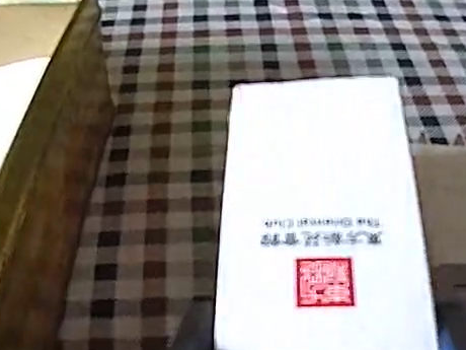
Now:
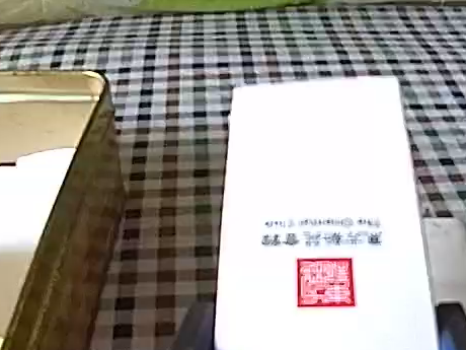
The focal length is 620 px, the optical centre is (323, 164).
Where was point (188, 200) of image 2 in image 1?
[185, 116]
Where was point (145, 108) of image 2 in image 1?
[140, 11]
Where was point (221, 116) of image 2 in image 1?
[224, 20]
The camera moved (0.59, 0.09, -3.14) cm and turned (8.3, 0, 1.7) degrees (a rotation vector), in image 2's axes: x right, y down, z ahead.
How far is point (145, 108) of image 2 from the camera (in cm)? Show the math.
Same point in image 1: (140, 11)
Lens distortion: too large to triangulate
Estimated depth ≈ 30.1 cm
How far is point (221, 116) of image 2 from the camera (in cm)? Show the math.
Same point in image 1: (224, 20)
Lens distortion: small
Without the rotation = (224, 20) rotated by (-8.3, 0, -1.7) degrees = (223, 115)
Disparity in x = 223 − 221 = 2 px, too small to triangulate
Estimated depth ≈ 30.1 cm
